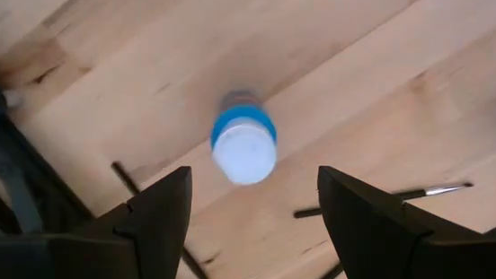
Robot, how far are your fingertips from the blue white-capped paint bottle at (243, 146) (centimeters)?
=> 1.9 centimeters.
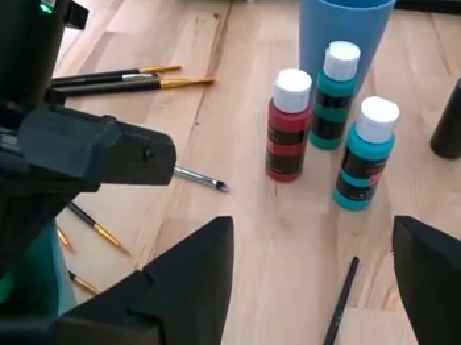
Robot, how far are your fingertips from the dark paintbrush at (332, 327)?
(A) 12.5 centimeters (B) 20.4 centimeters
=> (B) 20.4 centimeters
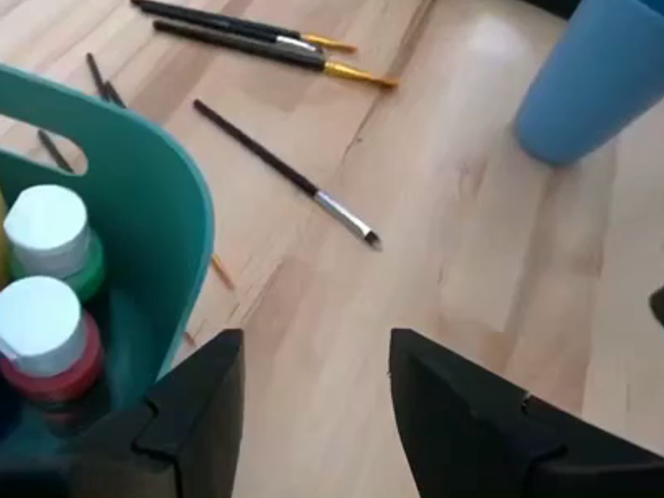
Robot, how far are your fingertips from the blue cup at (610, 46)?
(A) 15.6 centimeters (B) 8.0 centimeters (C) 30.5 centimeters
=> (C) 30.5 centimeters
